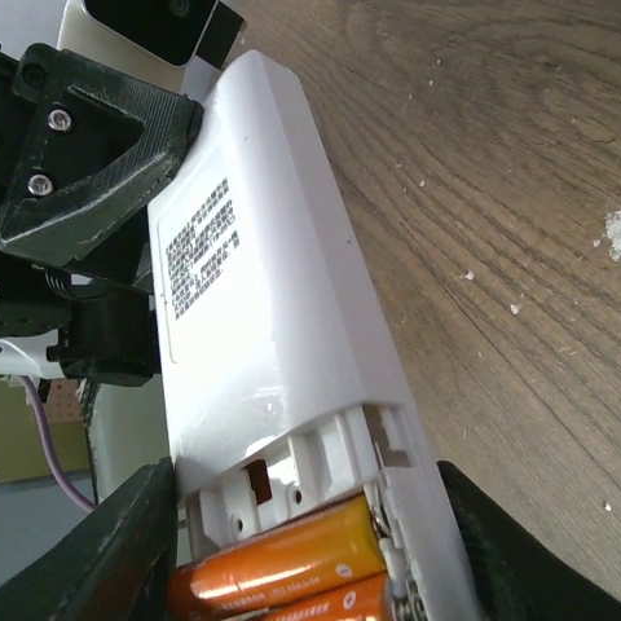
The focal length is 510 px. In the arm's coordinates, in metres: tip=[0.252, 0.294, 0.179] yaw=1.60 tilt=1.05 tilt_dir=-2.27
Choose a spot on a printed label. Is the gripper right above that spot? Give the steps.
Printed label: at (197, 252)
Going straight down, the gripper lands at: (320, 492)
Error right in the image ≈ -0.017 m
Error up in the image ≈ 0.048 m
Image right, in the arm's axes = (cos(yaw), sin(yaw)) = (cos(1.60), sin(1.60)) = (-0.029, 1.000)
Image up, in the arm's axes = (-sin(yaw), cos(yaw)) = (-1.000, -0.029)
Move = error right · image right + error up · image up = -0.017 · (-0.029, 1.000) + 0.048 · (-1.000, -0.029) = (-0.048, -0.018) m
Goal = tip + move = (0.252, 0.294) + (-0.048, -0.018) = (0.204, 0.276) m
Distance to move = √((-0.048)² + (-0.018)²) = 0.051 m
Lined up (within 0.02 m)? 0.051 ≥ 0.02, so no
